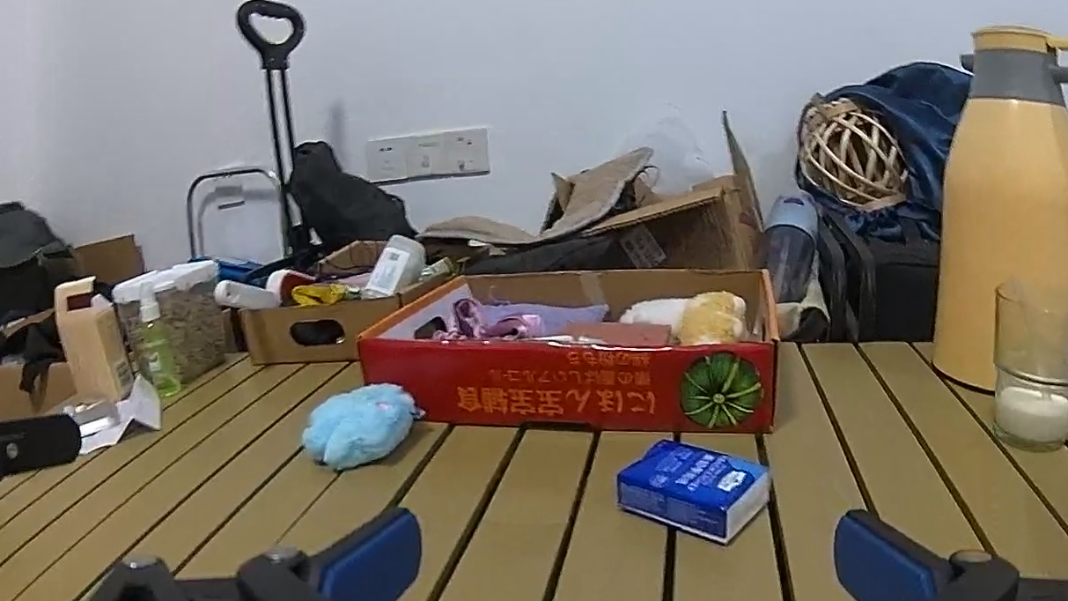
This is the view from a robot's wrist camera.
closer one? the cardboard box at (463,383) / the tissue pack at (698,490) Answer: tissue pack
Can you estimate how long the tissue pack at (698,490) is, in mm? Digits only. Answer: 79
